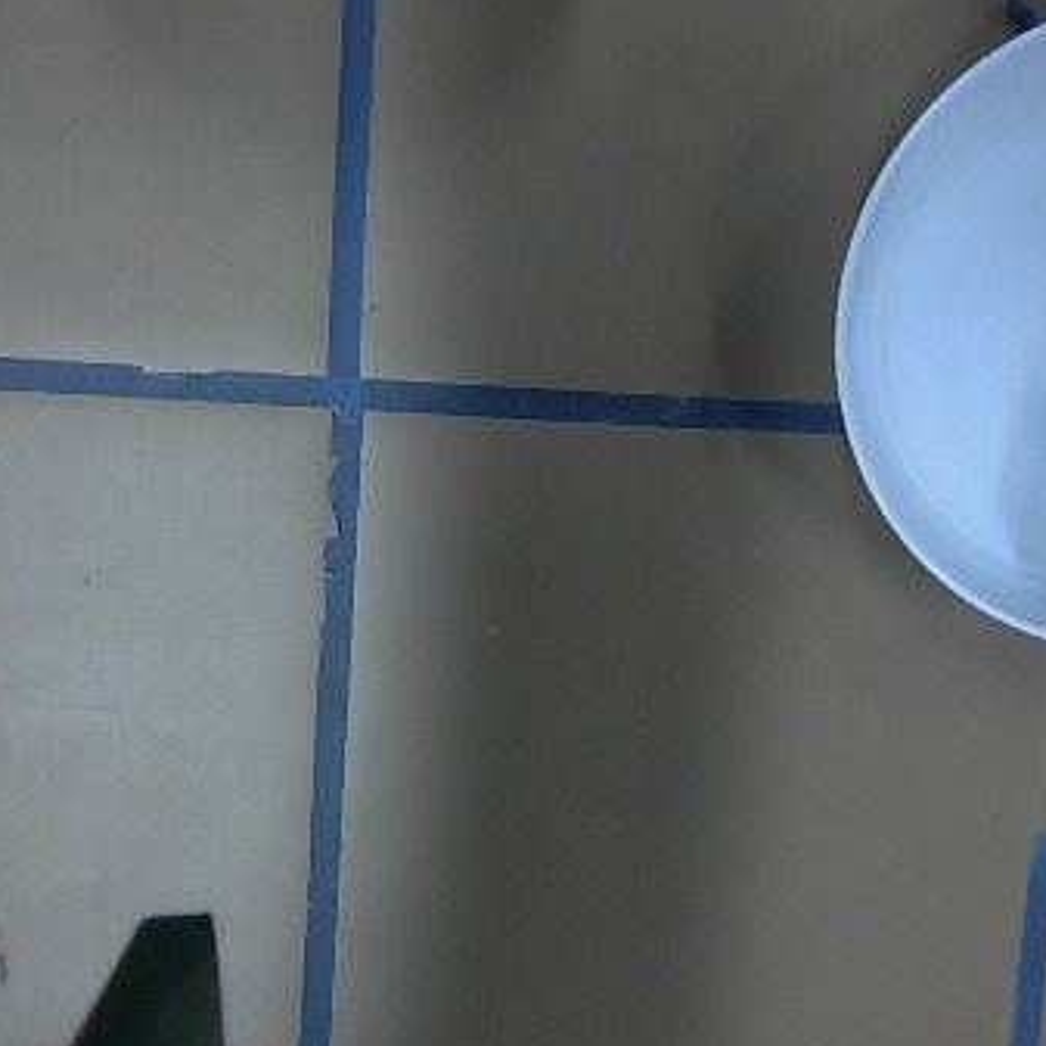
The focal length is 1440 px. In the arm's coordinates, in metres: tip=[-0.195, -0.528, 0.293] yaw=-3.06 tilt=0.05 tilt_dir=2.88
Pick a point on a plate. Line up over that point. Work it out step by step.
Plate: at (1004, 315)
Where the gripper would land: (531, 485)
Error right in the picture ≈ 0.151 m
Error up in the picture ≈ 0.053 m
Picture right, in the arm's axes = (cos(yaw), sin(yaw)) = (cos(-3.06), sin(-3.06)) = (-0.997, -0.082)
Picture up, in the arm's axes = (-sin(yaw), cos(yaw)) = (0.082, -0.997)
Move = error right × picture right + error up × picture up = 0.151 × (-0.997, -0.082) + 0.053 × (0.082, -0.997) = (-0.146, -0.065) m
Goal = tip + move = (-0.195, -0.528) + (-0.146, -0.065) = (-0.341, -0.593) m
Distance to move = √((-0.146)² + (-0.065)²) = 0.160 m
Lined up already (within 0.02 m)? 0.160 ≥ 0.02, so no
